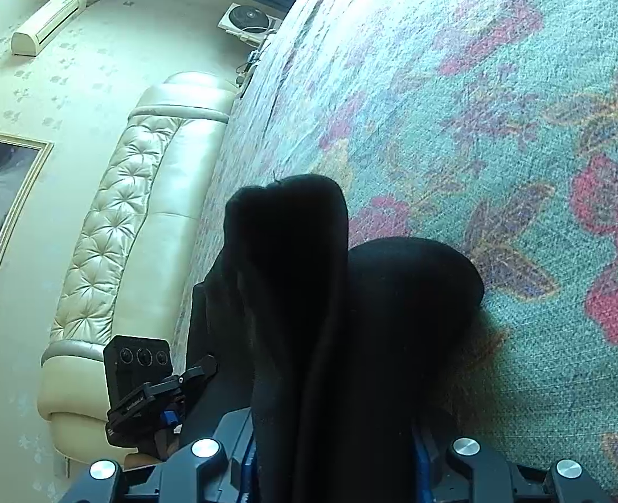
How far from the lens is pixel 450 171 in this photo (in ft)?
0.42

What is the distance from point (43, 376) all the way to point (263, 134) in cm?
130.9

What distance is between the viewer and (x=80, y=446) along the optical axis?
98.0cm

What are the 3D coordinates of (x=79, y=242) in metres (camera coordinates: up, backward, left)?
(0.073, -1.373, 1.062)

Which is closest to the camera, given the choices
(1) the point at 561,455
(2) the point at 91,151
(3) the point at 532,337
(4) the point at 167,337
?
(1) the point at 561,455

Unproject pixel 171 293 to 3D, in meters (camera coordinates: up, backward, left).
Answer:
(-0.157, -1.321, 0.553)

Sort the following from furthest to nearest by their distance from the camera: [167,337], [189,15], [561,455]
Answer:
1. [189,15]
2. [167,337]
3. [561,455]

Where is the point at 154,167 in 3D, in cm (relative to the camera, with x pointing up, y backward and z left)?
(42.3, -156.6, 75.5)

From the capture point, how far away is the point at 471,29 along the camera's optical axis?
13.5 cm

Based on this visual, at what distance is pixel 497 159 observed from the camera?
0.351 ft

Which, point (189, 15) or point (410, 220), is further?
point (189, 15)

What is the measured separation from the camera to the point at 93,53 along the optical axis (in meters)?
1.98

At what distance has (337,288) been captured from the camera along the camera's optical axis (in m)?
0.09

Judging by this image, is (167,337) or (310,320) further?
(167,337)

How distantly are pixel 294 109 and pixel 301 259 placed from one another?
391 millimetres

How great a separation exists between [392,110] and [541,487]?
0.19 meters

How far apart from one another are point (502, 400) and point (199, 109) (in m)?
1.93

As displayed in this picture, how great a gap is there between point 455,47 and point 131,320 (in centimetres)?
139.5

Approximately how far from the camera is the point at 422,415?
3.37 inches

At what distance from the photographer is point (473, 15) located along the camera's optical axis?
0.445ft

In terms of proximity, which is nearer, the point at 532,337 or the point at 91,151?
the point at 532,337

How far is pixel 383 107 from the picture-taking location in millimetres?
202

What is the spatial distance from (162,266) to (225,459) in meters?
1.42
